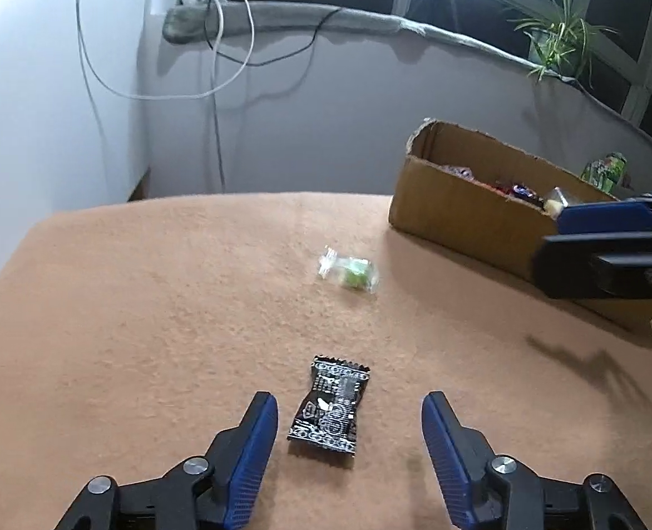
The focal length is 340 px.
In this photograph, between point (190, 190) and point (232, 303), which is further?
point (190, 190)

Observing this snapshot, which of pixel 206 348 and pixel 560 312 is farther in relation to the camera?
pixel 560 312

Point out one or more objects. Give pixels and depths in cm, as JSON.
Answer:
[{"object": "box", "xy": [477, 219], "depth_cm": 22.4}]

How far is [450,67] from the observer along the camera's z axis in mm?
584

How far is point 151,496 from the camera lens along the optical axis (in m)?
0.062

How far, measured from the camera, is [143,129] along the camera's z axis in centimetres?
56.2

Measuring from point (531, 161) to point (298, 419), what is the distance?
0.358m

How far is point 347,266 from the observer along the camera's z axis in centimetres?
20.3

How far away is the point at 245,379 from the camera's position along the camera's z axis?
0.152 metres

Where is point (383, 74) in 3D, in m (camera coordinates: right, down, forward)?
(0.103, -0.376, 0.588)

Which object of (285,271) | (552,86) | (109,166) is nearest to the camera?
(285,271)

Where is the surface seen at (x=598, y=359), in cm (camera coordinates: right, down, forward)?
(19.7, 6.2, 18.2)

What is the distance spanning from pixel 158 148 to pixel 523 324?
0.686 metres

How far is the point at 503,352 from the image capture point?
0.181 metres

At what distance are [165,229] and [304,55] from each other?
0.484 metres

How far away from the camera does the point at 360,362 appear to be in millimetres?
166

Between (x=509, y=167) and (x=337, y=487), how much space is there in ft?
1.188

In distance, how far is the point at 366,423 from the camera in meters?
0.140
